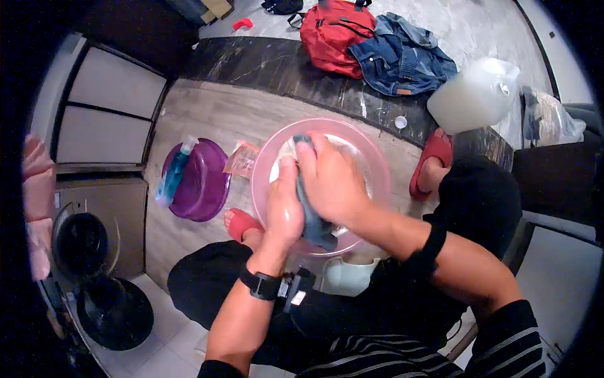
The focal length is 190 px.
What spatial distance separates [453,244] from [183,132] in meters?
1.010

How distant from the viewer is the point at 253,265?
0.227 meters

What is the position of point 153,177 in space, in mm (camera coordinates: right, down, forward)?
(-802, -103, 722)

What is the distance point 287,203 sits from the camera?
22.5cm

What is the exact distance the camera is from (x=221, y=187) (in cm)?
65.4

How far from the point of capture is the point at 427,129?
539 millimetres

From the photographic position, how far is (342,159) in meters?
0.219

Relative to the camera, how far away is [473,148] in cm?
50.9

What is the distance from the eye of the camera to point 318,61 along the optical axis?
49.1 centimetres

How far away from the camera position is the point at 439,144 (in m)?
0.528

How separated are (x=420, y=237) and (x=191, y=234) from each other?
0.846 m

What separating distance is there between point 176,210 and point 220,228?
20.3 cm

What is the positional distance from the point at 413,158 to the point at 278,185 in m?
0.530

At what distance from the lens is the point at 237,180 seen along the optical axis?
0.668m

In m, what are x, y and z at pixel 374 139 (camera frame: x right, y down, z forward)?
(0.202, -0.192, 0.587)

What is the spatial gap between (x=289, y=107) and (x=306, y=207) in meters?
0.523

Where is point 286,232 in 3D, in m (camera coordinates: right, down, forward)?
(-0.032, 0.041, 0.225)

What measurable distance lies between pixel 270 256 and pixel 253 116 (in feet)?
2.055
